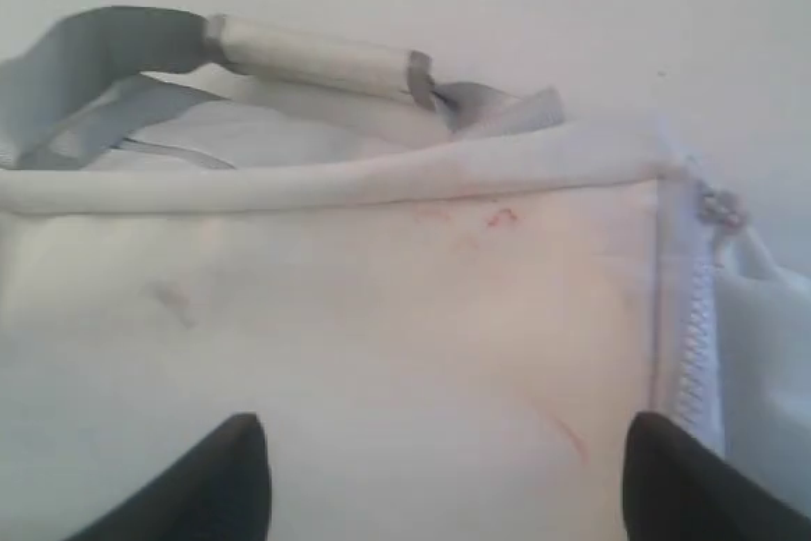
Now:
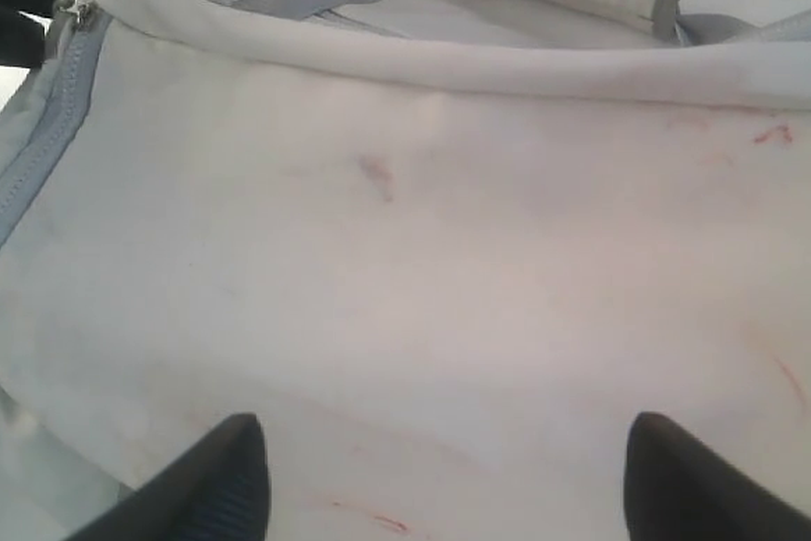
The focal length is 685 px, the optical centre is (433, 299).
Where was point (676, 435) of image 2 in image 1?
on the gripper
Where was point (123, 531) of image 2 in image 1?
on the gripper
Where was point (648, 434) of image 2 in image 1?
on the gripper
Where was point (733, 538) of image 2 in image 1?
on the gripper
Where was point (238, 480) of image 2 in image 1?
on the gripper
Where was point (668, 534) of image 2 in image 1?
on the gripper
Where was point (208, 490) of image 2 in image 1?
on the gripper
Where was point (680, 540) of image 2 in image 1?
on the gripper
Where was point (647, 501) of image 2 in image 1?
on the gripper
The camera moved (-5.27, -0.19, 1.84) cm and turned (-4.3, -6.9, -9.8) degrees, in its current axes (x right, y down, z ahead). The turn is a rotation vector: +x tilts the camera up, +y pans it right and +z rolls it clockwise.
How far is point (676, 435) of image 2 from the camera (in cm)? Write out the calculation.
Match in image 1: it moves with the camera, so can't triangulate
Depth ≈ 10.6 cm
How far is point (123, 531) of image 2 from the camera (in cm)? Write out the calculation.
Match in image 1: it moves with the camera, so can't triangulate
Depth ≈ 8.2 cm
